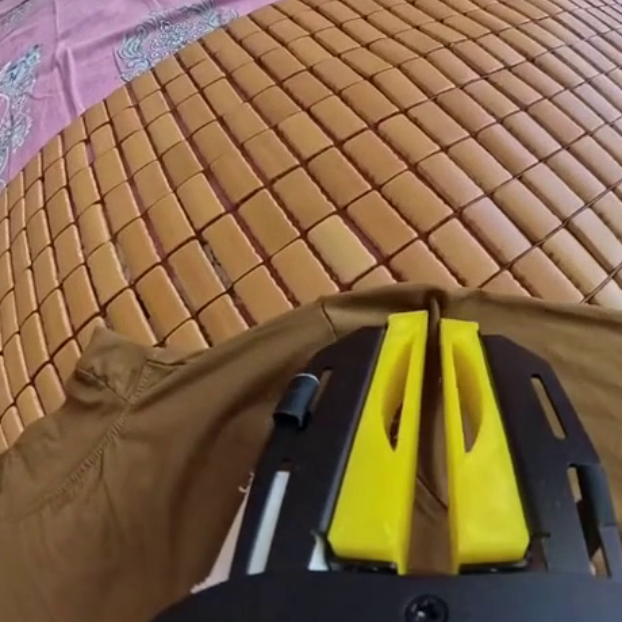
Does the spot at (346,200) or the spot at (337,321) sit farther from the camera?
Answer:
The spot at (346,200)
Given the spot at (185,146) and the spot at (611,195), return the one farther from the camera.
Answer:
The spot at (185,146)
What's the z-distance of the spot at (314,2) from the camera?
Answer:
Around 0.361 meters
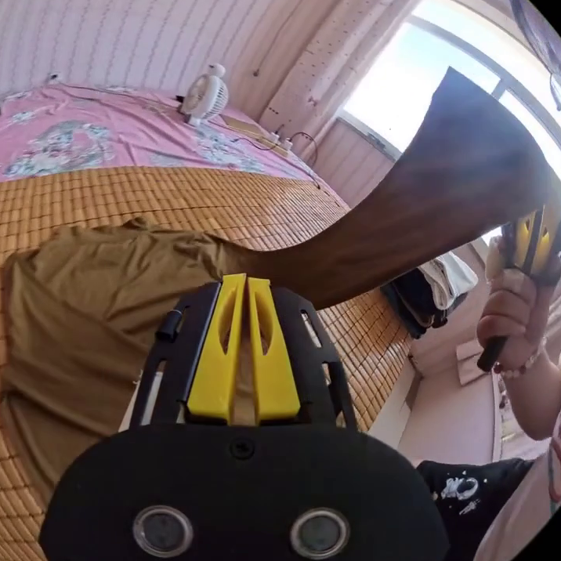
Does the spot at (82,133) or the spot at (356,124) sit farther from the camera?
Answer:
The spot at (356,124)
Given the spot at (274,231) and the spot at (400,392), return the one farther from the camera.
Answer:
The spot at (400,392)
What's the z-distance of the spot at (374,164) from the camera?
Answer:
Around 1.738 meters
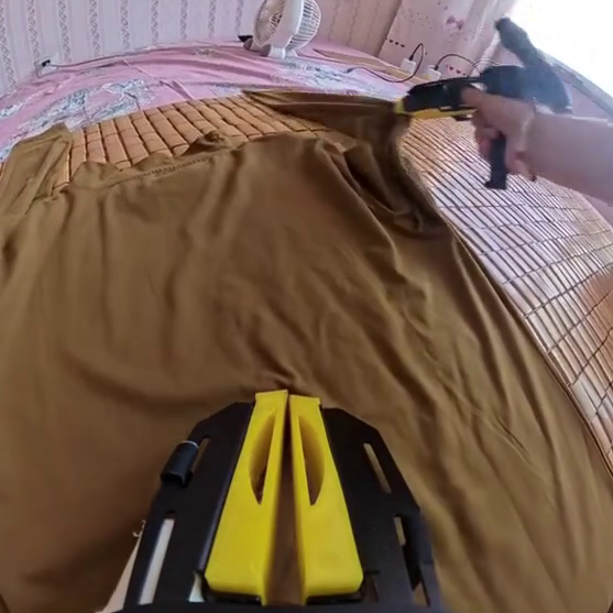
Does the spot at (83,271) or the spot at (30,340) sit farther from the camera?
Answer:
The spot at (83,271)
Given the spot at (194,266) and the spot at (467,166), return the one farther from the camera.
Answer:
The spot at (467,166)
What's the z-distance of the spot at (247,295) from the camera?
Answer:
Around 0.259 meters
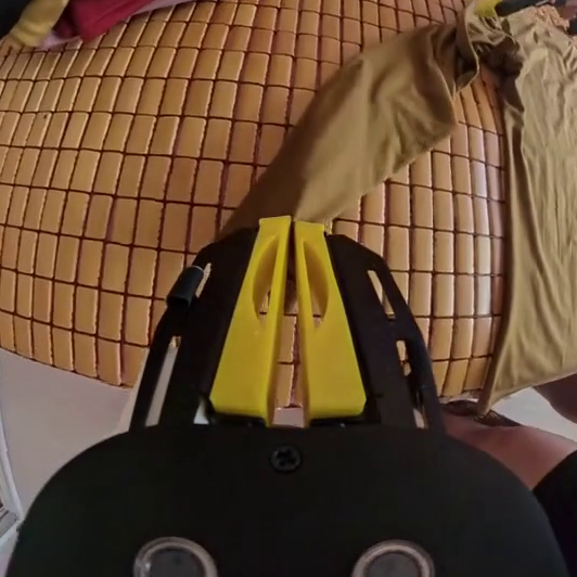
What's the z-distance of the spot at (402,175) from the camera?
Answer:
Around 0.309 meters
